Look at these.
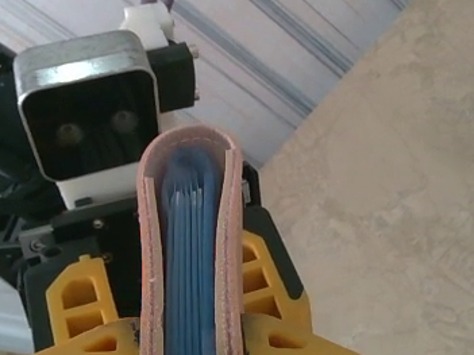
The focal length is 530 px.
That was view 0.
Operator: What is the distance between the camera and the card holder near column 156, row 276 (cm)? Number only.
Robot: 8.1
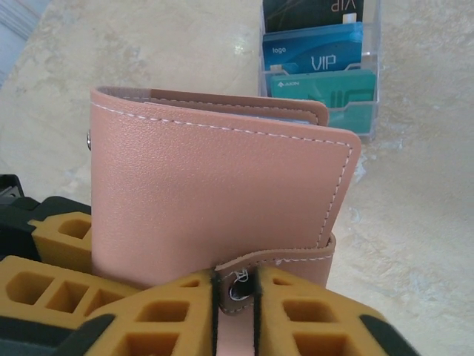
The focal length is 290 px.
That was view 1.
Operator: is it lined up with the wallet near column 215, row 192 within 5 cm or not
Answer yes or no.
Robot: Yes.
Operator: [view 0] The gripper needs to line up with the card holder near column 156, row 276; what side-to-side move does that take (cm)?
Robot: 0.6 to the left
